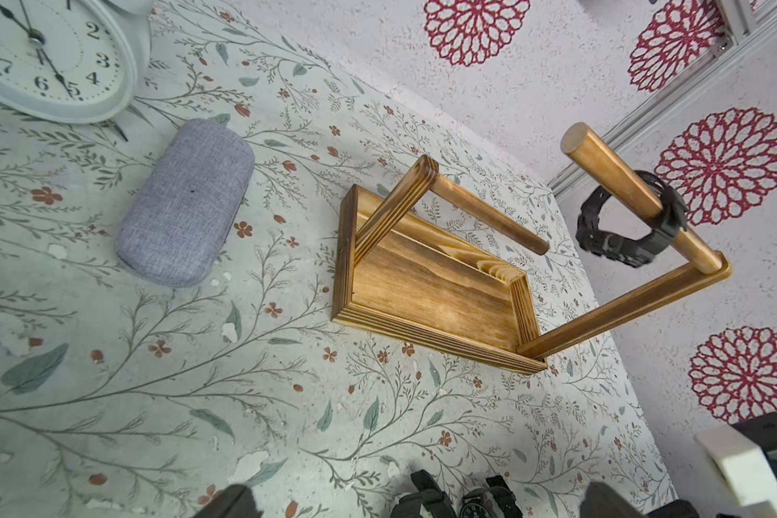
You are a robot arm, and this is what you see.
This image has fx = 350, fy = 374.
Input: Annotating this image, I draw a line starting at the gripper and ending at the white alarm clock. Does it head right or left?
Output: Left.
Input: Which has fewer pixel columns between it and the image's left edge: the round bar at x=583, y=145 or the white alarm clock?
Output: The white alarm clock.
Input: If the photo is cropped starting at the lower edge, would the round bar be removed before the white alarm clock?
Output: Yes.
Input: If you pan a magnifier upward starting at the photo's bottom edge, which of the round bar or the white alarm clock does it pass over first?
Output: The round bar.
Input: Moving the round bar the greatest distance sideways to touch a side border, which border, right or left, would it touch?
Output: Left.
